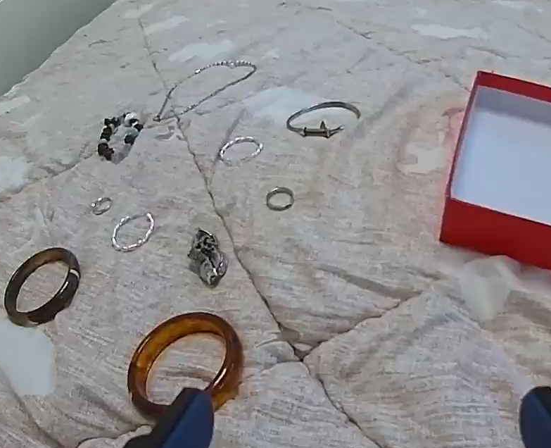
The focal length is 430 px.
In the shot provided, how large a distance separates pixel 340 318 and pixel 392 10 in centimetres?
63.6

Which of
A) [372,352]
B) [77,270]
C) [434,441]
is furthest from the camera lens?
[77,270]

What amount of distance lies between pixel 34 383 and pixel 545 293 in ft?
1.090

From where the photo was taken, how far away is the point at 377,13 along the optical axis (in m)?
0.667

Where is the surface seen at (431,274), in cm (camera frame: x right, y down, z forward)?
(9.2, 3.0, 24.6)

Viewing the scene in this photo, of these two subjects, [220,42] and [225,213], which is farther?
[220,42]

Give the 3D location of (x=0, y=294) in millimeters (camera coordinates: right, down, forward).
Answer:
(-245, 52, 321)

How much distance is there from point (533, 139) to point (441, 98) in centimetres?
10.2

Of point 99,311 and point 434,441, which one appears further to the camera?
point 99,311

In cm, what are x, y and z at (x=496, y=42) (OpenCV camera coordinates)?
(30.9, -28.0, 54.2)

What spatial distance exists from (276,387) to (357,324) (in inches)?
2.28

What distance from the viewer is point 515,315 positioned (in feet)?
0.693

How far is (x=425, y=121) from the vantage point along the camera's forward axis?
366 millimetres

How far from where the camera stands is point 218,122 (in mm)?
424

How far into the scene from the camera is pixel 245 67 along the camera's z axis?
526mm

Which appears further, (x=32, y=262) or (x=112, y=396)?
(x=32, y=262)

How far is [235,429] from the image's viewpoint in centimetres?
20.1

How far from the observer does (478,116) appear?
14.59 inches

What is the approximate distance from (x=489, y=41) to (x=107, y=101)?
54.0 centimetres

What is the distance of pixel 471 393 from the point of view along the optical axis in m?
0.181

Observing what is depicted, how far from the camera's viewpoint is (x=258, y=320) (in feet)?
0.841

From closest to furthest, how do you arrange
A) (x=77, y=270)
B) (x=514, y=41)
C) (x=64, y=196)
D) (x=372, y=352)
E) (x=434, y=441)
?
(x=434, y=441)
(x=372, y=352)
(x=77, y=270)
(x=64, y=196)
(x=514, y=41)

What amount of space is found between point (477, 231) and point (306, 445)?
15.8 cm
